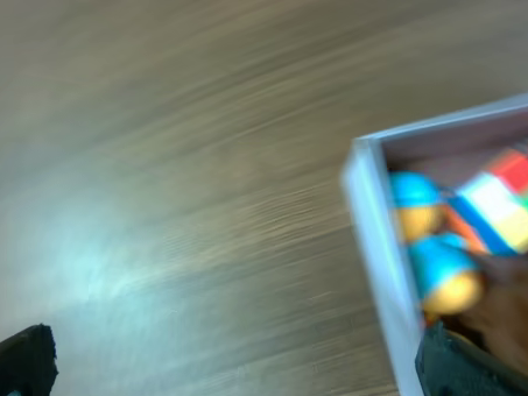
Q: Is the colour cube at <511, 209> less than 0.6 meters from where the fingers end?
A. No B. Yes
A: B
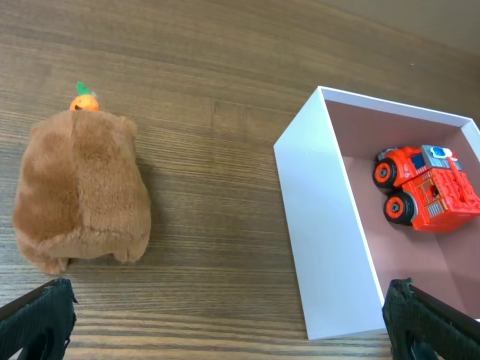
Q: Is the brown plush toy less than 0.18 meters from where the fingers end?
A. Yes B. No
A: A
